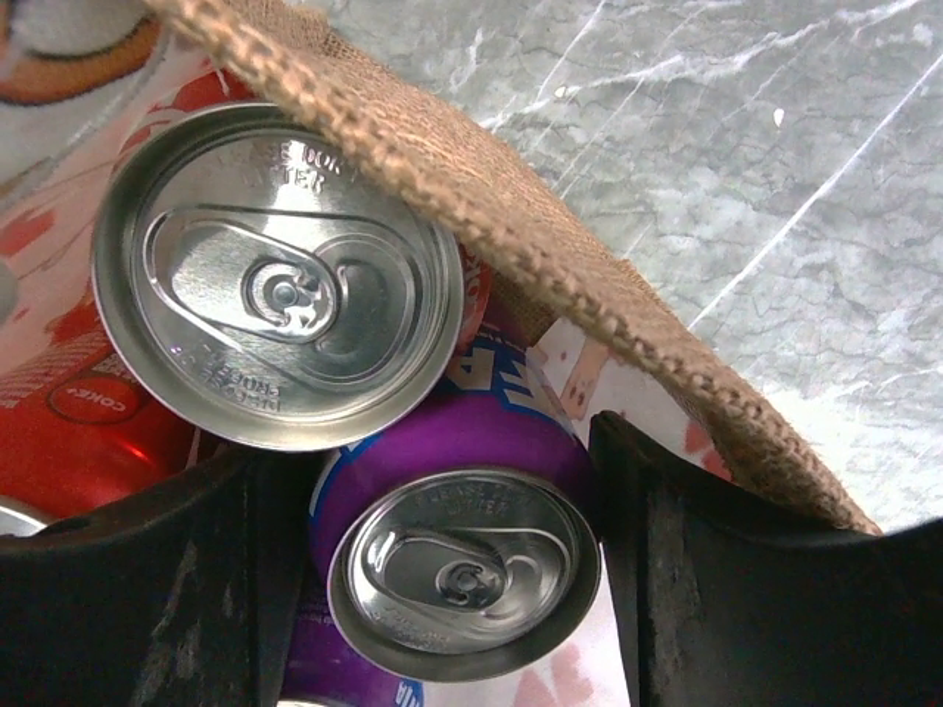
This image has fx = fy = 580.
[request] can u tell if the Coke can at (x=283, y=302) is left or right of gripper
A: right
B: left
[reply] B
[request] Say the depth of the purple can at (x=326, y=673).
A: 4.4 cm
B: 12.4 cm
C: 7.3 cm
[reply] B
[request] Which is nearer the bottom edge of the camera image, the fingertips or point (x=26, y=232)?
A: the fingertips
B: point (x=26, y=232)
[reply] A
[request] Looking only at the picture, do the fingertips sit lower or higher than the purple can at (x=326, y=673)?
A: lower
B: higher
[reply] B
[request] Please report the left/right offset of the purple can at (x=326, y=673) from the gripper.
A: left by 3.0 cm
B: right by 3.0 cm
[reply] A
